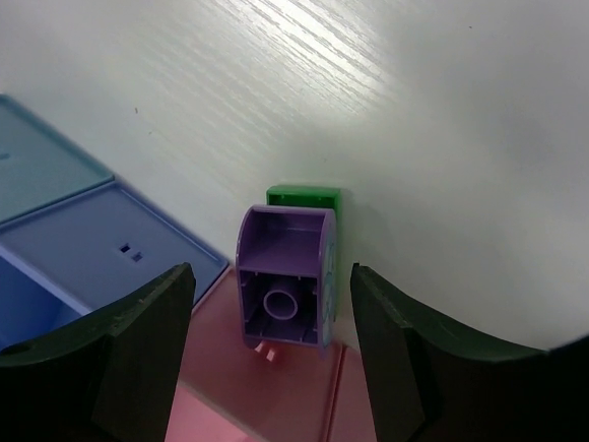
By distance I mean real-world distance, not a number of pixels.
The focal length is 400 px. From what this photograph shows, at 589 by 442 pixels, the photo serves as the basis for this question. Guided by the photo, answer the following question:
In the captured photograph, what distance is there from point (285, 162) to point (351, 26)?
61 millimetres

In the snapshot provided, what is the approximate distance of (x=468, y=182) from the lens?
6.48 inches

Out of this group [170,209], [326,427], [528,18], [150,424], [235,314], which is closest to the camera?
[150,424]

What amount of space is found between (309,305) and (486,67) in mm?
110

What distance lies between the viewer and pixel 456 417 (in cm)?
6.1

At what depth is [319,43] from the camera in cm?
15.9

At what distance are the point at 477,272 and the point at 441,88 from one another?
8.1 centimetres

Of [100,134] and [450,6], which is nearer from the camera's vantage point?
[450,6]

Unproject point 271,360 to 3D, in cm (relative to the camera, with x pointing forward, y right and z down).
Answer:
(17.3, -1.0, 6.1)

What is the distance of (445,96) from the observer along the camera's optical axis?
155 millimetres

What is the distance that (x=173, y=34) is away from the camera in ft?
0.562

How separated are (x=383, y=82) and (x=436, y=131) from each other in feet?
0.095

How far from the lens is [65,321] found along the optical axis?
0.246 meters

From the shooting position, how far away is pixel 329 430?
160 millimetres

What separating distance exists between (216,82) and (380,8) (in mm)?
73

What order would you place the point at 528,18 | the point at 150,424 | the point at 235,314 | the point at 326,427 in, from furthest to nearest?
1. the point at 235,314
2. the point at 326,427
3. the point at 528,18
4. the point at 150,424

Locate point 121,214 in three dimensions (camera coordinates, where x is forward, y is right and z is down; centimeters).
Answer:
(18.8, -8.3, -0.3)

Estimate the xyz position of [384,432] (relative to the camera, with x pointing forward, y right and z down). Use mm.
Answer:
(106, 24, 57)

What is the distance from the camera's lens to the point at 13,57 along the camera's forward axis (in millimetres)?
194

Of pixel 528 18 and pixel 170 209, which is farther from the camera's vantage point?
pixel 170 209

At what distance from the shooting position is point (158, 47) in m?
0.175

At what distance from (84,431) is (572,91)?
17.9 centimetres

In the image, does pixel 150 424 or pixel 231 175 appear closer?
pixel 150 424
